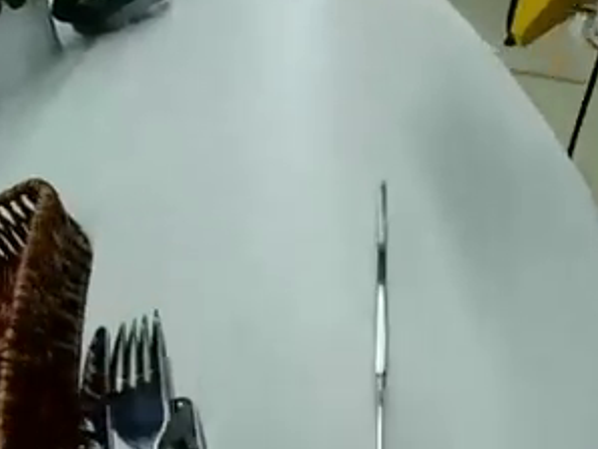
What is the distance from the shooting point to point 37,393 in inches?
5.65

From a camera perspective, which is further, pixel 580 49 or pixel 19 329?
pixel 580 49

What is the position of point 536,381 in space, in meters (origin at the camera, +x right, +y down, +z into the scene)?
(0.103, 0.064, 0.153)

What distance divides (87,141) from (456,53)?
0.304 m

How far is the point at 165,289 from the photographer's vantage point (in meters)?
0.204

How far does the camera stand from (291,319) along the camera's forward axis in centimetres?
18.5

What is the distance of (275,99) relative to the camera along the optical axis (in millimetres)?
297

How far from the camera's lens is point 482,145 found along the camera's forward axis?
25.1 cm

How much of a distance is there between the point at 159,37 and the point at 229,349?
37.7 cm

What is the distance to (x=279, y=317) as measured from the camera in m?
0.186

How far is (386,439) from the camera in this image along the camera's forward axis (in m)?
0.146

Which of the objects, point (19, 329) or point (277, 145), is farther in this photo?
point (277, 145)

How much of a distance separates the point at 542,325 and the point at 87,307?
23.0 cm

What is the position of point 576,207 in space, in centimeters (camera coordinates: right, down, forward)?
(16.1, -2.1, 21.6)

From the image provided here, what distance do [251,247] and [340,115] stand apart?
117mm

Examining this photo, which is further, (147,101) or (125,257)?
(147,101)

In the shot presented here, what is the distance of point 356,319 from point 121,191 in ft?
0.566

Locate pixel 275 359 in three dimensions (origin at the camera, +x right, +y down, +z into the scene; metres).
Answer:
(-0.010, 0.057, 0.173)

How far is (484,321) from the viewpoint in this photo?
17.4 cm

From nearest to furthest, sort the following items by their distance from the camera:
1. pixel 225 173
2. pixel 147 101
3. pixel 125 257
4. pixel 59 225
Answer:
pixel 59 225 → pixel 125 257 → pixel 225 173 → pixel 147 101

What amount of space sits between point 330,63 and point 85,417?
293mm

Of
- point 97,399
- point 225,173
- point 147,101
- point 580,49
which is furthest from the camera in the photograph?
point 580,49

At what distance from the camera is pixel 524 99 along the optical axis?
28.8 centimetres
